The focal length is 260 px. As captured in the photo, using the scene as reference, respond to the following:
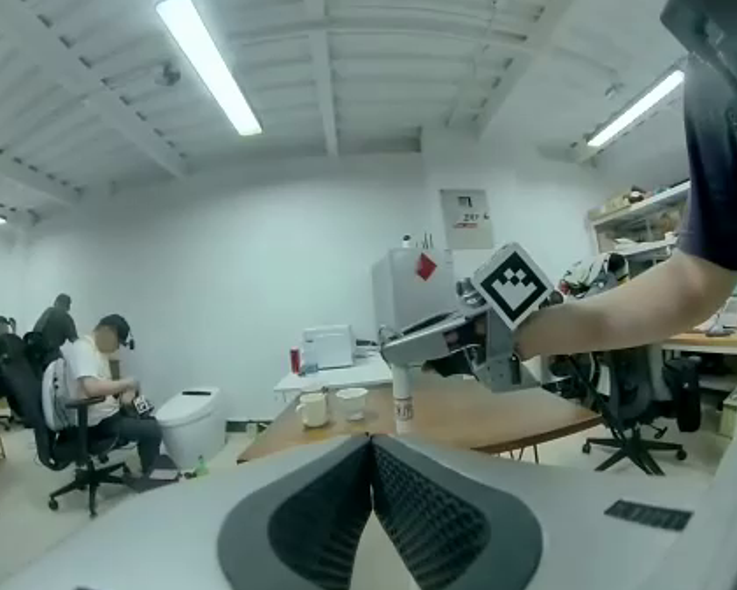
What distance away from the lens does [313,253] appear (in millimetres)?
2496

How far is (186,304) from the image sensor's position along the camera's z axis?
2.41 m

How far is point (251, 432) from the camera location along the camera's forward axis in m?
2.27

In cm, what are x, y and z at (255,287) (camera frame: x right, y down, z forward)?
(-109.5, -7.7, 245.3)

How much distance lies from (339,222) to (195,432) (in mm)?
2204

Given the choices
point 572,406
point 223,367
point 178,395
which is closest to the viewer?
point 572,406

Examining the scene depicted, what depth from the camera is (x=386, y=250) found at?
8.281 feet

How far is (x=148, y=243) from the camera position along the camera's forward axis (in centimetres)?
242.5

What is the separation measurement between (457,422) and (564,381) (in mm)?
2453

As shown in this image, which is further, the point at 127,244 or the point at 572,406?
the point at 127,244

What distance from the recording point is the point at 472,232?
238.7 centimetres

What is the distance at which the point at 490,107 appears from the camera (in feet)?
6.82

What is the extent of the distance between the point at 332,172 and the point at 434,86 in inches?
50.02

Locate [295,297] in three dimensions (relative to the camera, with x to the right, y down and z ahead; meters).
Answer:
(-0.691, 0.024, 2.462)

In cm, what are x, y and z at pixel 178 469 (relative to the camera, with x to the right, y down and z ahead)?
(-101.8, 93.3, 108.3)

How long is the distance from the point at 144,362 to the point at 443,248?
3324 mm

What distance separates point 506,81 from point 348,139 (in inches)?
64.65

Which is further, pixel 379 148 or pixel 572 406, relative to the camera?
pixel 379 148

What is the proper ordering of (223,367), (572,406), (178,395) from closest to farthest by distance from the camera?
(572,406) < (178,395) < (223,367)

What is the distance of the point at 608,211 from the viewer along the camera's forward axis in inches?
92.34

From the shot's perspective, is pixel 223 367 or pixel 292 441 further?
pixel 223 367

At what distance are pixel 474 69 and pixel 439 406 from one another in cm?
248.9

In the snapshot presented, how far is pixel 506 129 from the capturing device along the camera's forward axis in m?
2.46
